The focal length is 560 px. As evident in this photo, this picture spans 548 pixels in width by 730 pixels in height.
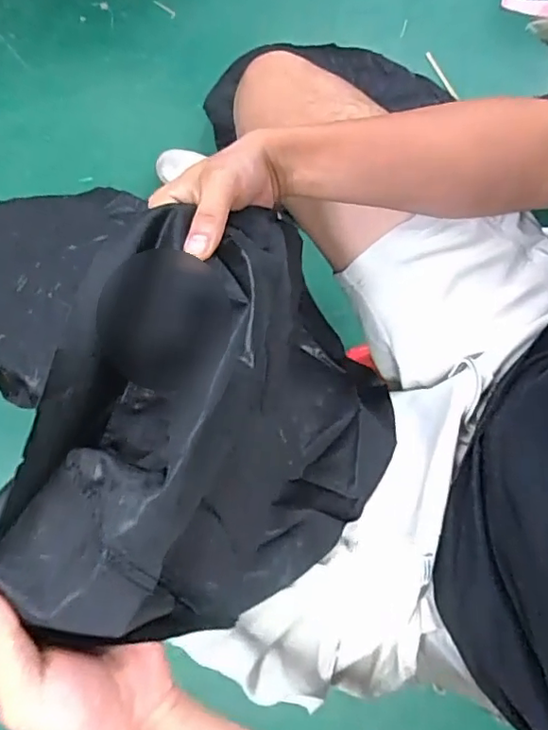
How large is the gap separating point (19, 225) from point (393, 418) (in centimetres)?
54.7

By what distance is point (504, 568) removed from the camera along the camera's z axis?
1.523ft

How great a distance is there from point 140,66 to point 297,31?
390 millimetres

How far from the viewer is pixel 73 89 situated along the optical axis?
3.451ft

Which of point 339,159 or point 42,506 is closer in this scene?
point 42,506

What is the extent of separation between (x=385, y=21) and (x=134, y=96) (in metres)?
0.640

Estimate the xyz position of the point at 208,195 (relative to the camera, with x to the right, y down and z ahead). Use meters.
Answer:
(-0.045, -0.116, 0.364)

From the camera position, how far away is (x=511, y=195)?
429mm

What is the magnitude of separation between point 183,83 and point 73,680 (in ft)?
3.551

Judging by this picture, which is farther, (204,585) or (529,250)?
(529,250)

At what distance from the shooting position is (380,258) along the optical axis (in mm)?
488

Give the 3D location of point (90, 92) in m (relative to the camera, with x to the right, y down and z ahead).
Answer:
(-0.375, -0.556, 1.058)

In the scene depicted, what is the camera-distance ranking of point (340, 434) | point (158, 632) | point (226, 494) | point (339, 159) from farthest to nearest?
point (340, 434) → point (226, 494) → point (339, 159) → point (158, 632)

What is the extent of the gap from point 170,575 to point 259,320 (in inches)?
7.21

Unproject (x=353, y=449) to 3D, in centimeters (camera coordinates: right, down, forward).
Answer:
(7.0, 7.0, 51.9)

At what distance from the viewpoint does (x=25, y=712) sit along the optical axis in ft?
1.012

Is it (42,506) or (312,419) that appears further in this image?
(312,419)

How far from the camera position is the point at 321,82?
47.1 cm

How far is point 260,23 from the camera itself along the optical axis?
113.6 cm

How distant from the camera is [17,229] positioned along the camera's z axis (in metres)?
0.734

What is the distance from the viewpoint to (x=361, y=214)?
0.465m

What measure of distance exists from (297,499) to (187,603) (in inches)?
4.77

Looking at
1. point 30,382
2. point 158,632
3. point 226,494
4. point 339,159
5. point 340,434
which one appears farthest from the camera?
point 30,382
